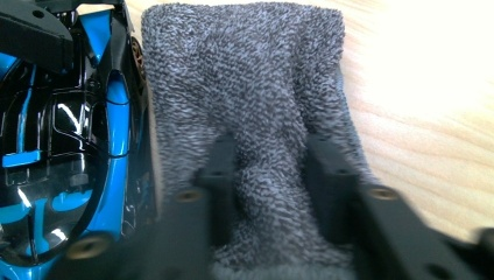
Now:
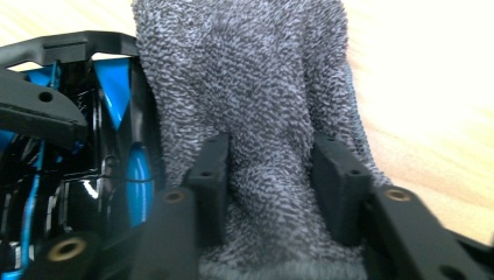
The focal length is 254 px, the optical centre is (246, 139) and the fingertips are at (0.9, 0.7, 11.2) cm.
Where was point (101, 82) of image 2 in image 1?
[87, 32]
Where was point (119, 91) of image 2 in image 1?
[102, 36]
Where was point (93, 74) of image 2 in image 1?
[80, 25]
